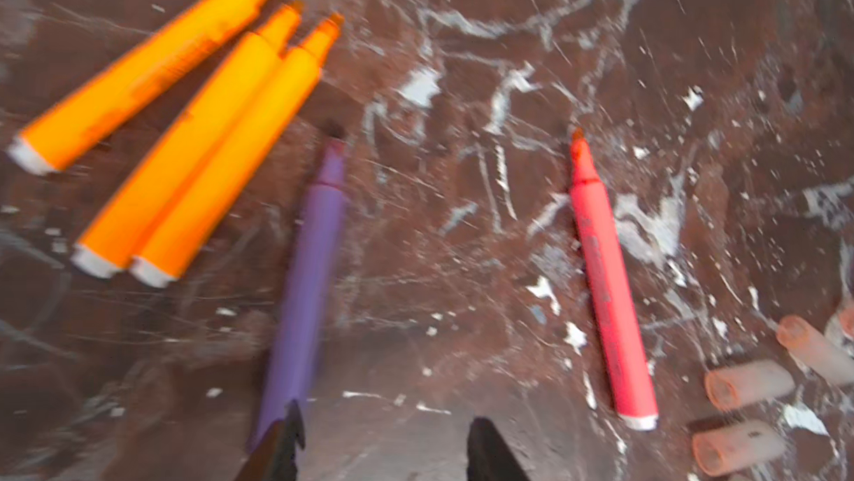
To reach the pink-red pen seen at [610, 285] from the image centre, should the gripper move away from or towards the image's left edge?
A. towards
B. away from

B. away from

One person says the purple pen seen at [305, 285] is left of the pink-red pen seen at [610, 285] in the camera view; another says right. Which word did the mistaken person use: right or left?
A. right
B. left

A. right

